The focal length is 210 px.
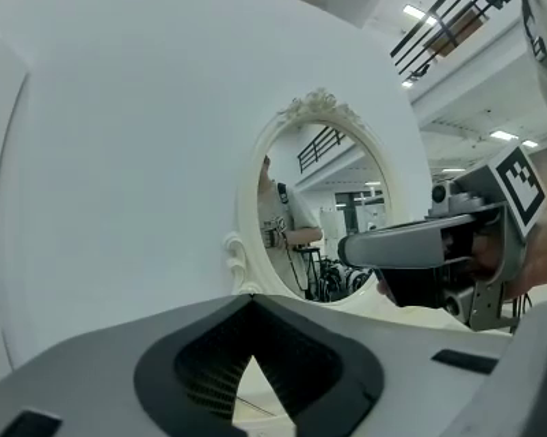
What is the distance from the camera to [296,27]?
2.159 feet

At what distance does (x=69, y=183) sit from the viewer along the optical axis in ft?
1.468

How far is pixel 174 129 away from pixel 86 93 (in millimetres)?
381

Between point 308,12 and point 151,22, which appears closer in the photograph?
point 151,22

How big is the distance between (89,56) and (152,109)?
42.4cm

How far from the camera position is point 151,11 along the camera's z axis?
1.702 feet

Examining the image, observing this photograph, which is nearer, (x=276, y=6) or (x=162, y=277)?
(x=162, y=277)

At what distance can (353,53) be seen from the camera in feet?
2.360

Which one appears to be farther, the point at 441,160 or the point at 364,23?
the point at 441,160

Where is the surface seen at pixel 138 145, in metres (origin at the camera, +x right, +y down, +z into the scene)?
(-0.393, -0.207, 0.505)

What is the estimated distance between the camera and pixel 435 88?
209.5cm

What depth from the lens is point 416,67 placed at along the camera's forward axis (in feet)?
8.463

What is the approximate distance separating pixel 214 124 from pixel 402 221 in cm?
69.1

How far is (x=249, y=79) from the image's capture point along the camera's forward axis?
59.2 cm

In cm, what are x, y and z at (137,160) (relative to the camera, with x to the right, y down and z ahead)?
(-39.0, -16.0, 50.3)

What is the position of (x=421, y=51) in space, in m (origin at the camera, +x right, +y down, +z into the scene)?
(2.361, -2.445, 2.213)

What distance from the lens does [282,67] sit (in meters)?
0.623

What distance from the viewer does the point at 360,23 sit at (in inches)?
109.05

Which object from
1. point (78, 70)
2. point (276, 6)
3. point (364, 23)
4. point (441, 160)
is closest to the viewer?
point (78, 70)

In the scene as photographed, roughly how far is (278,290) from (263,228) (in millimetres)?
165

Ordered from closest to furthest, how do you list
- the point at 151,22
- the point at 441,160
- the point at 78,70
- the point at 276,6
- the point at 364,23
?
1. the point at 78,70
2. the point at 151,22
3. the point at 276,6
4. the point at 364,23
5. the point at 441,160

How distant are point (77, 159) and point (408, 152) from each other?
1.179 meters

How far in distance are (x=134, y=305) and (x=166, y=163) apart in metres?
0.410
